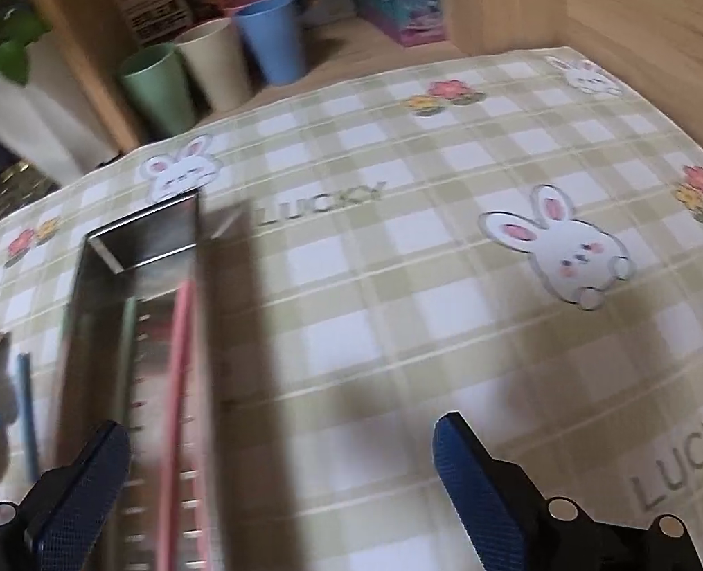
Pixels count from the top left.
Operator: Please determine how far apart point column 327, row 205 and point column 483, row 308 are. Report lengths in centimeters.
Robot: 13 cm
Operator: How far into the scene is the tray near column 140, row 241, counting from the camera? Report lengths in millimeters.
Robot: 277 mm
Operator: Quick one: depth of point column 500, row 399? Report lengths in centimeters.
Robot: 19 cm
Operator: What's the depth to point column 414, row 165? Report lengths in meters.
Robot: 0.31 m
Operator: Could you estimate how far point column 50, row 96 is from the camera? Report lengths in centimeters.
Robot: 34 cm
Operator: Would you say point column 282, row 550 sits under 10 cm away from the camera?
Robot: No
